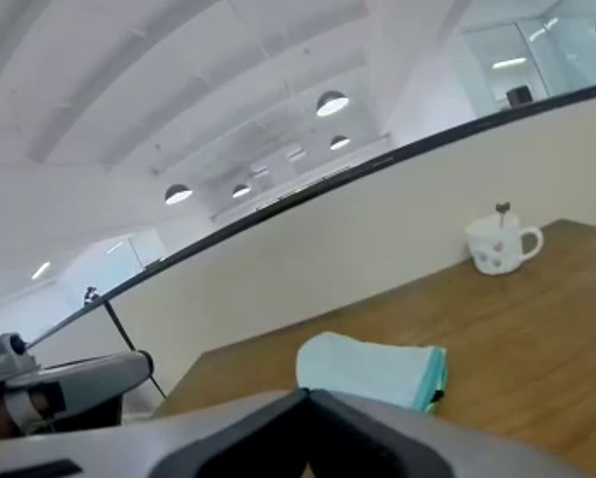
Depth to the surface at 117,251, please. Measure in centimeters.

Roughly 469.8 cm.

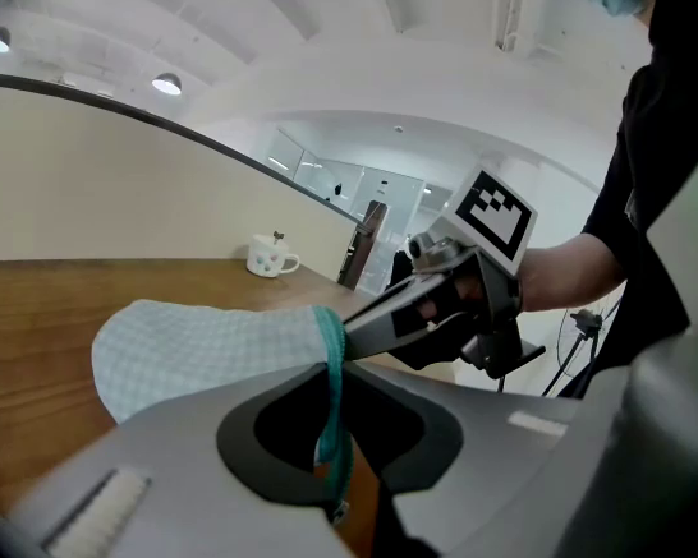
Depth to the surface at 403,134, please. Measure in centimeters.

Roughly 306.1 cm.

